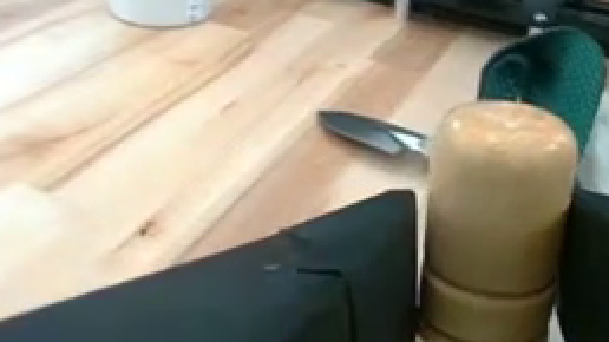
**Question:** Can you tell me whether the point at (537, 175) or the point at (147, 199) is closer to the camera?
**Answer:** The point at (537, 175).

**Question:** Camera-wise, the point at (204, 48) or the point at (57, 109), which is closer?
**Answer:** The point at (57, 109).

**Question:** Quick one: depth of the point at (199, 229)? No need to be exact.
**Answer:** 361 millimeters.

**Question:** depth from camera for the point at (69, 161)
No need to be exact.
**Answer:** 404 millimeters.

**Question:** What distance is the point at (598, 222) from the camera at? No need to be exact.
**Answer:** 83 millimeters.

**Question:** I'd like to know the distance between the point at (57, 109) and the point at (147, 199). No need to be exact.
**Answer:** 101 millimeters.

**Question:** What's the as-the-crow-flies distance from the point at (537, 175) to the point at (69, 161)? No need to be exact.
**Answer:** 345 millimeters.

